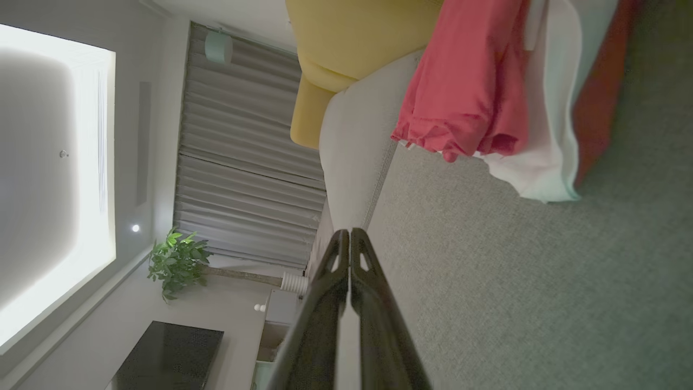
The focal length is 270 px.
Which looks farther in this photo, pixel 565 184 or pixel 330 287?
pixel 565 184

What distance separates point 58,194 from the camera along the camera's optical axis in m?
2.328

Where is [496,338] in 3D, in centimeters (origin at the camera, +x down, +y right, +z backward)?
(6.9, 8.5, -15.0)

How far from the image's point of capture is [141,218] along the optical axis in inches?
137.72

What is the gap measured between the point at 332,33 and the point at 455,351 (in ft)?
2.723

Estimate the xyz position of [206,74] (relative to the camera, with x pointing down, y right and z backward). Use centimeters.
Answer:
(-172.8, -170.7, -319.8)

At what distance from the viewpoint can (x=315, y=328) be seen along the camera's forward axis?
0.215ft

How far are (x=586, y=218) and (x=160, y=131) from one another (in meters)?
4.153

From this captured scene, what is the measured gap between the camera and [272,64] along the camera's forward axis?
3233 millimetres

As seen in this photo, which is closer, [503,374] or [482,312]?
[503,374]

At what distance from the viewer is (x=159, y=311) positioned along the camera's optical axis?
2843mm

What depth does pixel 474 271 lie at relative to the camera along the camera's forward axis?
175 mm

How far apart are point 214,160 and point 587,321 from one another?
399.5 cm

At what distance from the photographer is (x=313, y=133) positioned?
109.16 inches

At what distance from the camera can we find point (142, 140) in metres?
3.120

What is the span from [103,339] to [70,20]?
8.807 feet

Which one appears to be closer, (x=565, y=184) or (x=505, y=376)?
(x=565, y=184)
